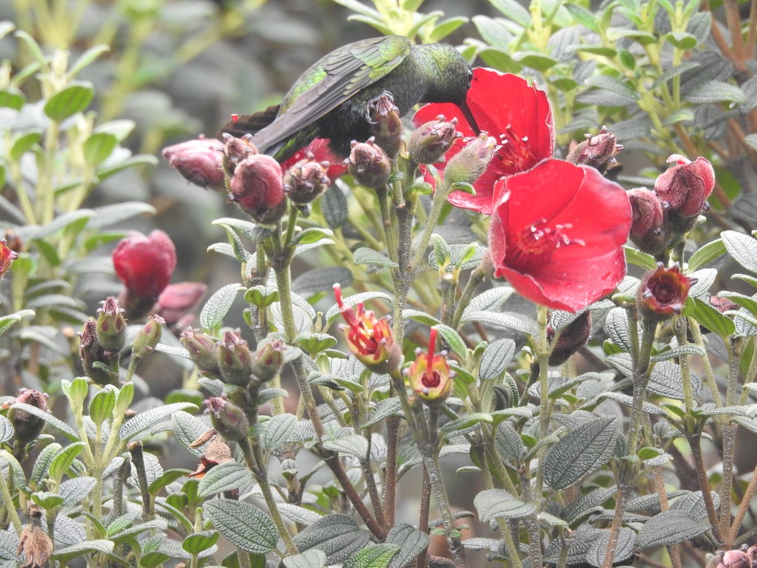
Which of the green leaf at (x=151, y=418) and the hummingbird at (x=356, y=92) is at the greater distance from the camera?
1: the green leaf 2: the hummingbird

2: the hummingbird

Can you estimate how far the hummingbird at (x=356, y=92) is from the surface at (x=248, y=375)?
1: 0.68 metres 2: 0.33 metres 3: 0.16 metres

3: 0.16 metres

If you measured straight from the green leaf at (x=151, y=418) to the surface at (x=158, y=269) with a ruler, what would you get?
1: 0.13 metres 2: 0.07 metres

1: 0.13 metres

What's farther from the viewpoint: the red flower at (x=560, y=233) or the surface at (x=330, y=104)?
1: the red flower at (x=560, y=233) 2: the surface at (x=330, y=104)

2: the surface at (x=330, y=104)

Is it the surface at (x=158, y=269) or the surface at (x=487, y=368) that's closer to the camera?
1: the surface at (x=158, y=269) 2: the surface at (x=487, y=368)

2: the surface at (x=487, y=368)

